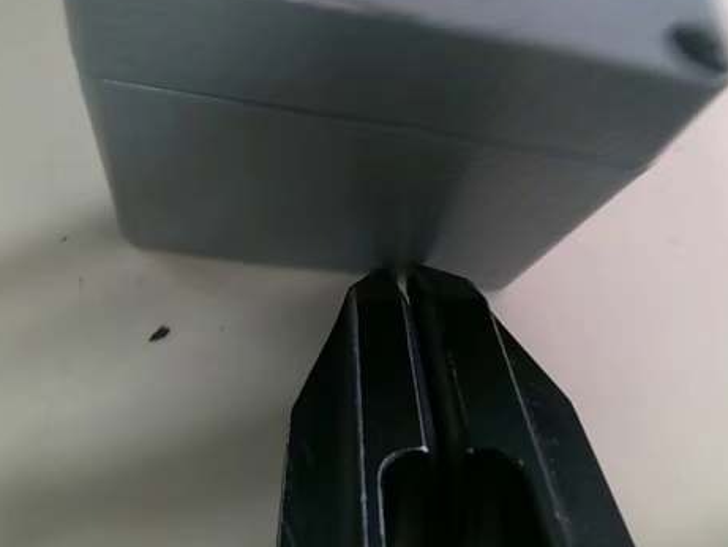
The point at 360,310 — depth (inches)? around 3.3 inches
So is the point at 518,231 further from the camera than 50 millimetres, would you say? yes
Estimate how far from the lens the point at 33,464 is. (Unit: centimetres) around 8.3 centimetres
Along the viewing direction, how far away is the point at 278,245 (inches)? around 3.7 inches
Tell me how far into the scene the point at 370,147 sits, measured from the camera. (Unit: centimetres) around 6.9 centimetres
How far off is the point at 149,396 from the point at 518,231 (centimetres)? around 5.8 centimetres
